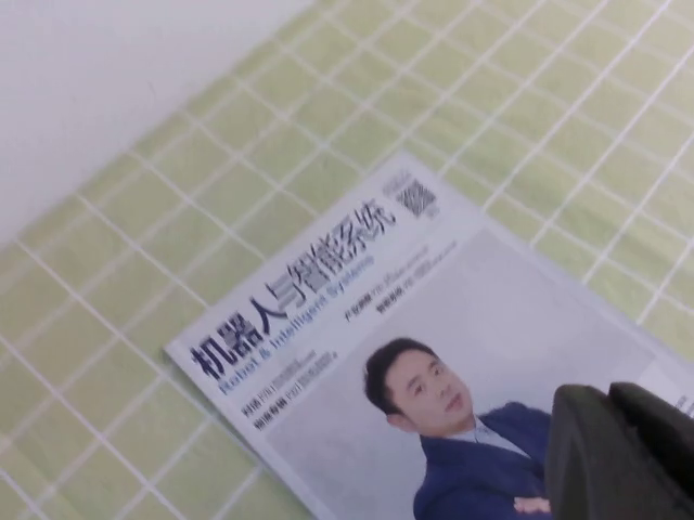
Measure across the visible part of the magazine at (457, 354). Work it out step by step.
Real size ≈ 23.3 cm
Edge pixels: (299, 496), (555, 267)
Apparent size = √((555 − 299)² + (496 − 267)²) = 343 px
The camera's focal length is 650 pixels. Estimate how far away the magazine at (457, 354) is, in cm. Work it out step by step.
Depth = focal length × real size / apparent size = 650 × 23.3 / 343 = 44.2 cm
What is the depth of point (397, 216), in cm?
48.3
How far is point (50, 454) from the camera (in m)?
0.391
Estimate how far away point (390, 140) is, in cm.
52.4
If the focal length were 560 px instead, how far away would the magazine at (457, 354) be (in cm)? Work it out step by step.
Depth = focal length × real size / apparent size = 560 × 23.3 / 343 = 38.0 cm
